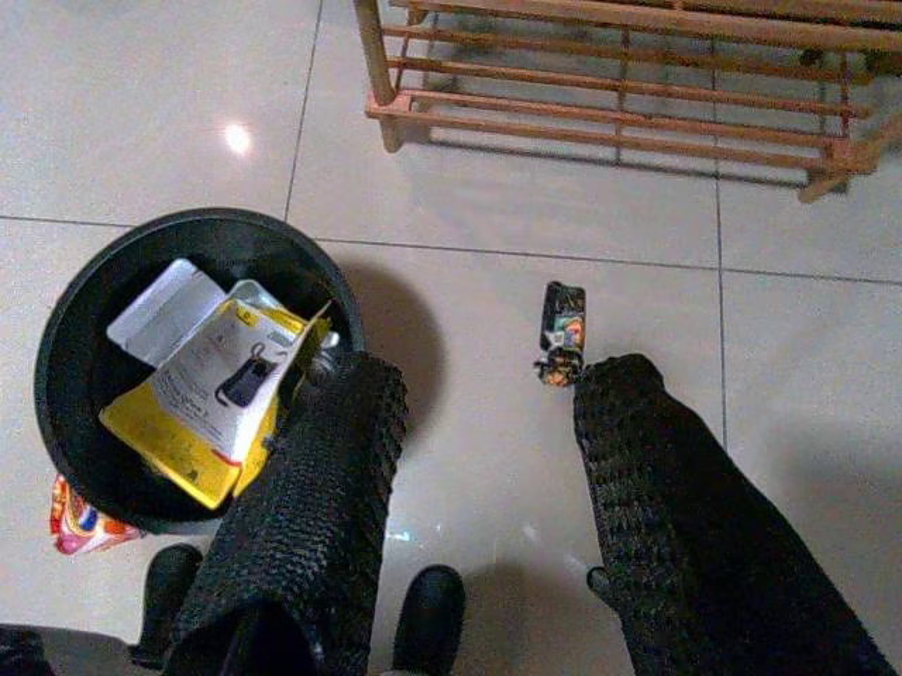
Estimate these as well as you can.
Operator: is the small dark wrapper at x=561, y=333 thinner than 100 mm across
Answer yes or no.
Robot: yes
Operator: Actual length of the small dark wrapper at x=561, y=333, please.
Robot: approximately 11.8 cm
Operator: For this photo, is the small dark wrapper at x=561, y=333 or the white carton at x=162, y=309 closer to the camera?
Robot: the white carton
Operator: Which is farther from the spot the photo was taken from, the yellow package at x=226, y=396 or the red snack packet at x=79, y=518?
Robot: the red snack packet
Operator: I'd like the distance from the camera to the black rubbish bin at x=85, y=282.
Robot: approximately 45.6 cm
